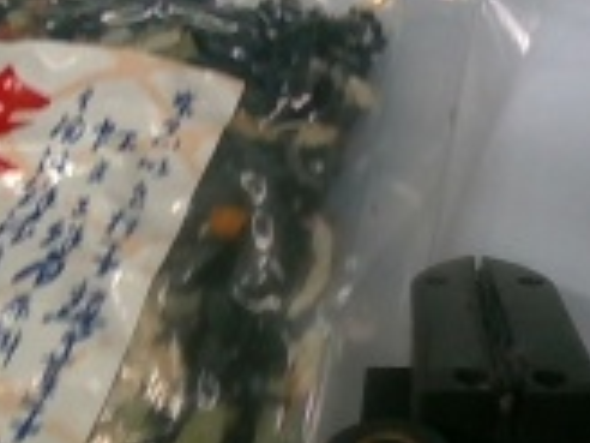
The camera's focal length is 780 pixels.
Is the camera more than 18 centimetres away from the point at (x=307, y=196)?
no
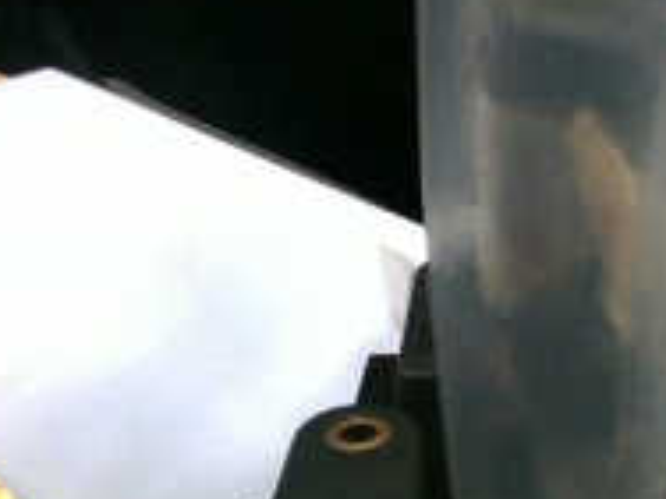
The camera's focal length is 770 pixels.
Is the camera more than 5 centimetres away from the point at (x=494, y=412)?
yes
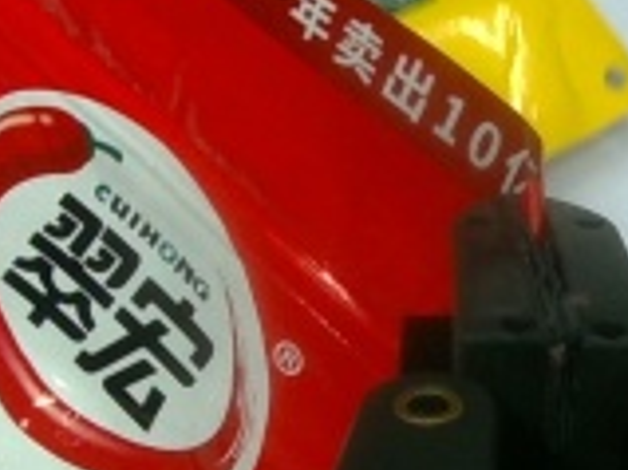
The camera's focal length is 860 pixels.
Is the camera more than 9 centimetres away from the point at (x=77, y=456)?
yes
